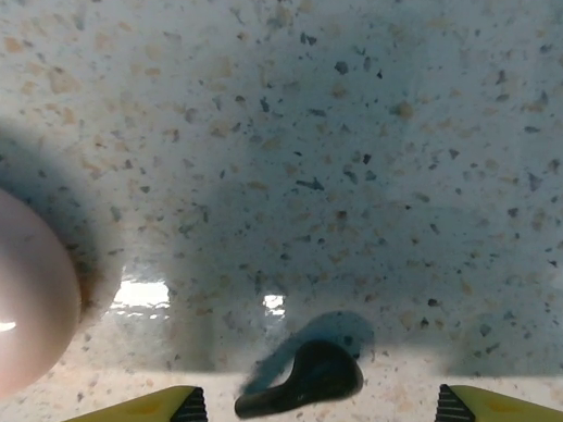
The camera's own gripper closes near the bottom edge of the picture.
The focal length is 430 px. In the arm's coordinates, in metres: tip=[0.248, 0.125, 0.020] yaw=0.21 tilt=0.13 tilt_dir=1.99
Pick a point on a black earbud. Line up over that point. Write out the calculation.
Black earbud: pixel (304, 377)
Going straight down, the gripper lands at: (321, 397)
Error right in the picture: about -0.003 m
Error up in the picture: about 0.005 m
Picture right, in the arm's axes = (cos(yaw), sin(yaw)) = (cos(0.21), sin(0.21)) = (0.978, 0.208)
Picture up, in the arm's axes = (-sin(yaw), cos(yaw)) = (-0.208, 0.978)
Move = error right * picture right + error up * picture up = -0.003 * (0.978, 0.208) + 0.005 * (-0.208, 0.978) = (-0.004, 0.004) m
Target = tip + move = (0.248, 0.125) + (-0.004, 0.004) = (0.244, 0.129) m
Length of the move = sqrt((-0.004)^2 + 0.004^2) = 0.006 m
Lined up before the move (within 0.02 m)? 0.006 < 0.02, so yes
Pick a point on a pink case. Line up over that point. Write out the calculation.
Pink case: pixel (9, 288)
Going straight down, the gripper lands at: (321, 397)
Error right in the picture: about -0.056 m
Error up in the picture: about 0.032 m
Picture right, in the arm's axes = (cos(yaw), sin(yaw)) = (cos(0.21), sin(0.21)) = (0.978, 0.208)
Picture up, in the arm's axes = (-sin(yaw), cos(yaw)) = (-0.208, 0.978)
Move = error right * picture right + error up * picture up = -0.056 * (0.978, 0.208) + 0.032 * (-0.208, 0.978) = (-0.061, 0.020) m
Target = tip + move = (0.248, 0.125) + (-0.061, 0.020) = (0.187, 0.145) m
Length of the move = sqrt((-0.061)^2 + 0.020^2) = 0.064 m
Lined up before the move (within 0.02 m)? 0.064 >= 0.02, so no
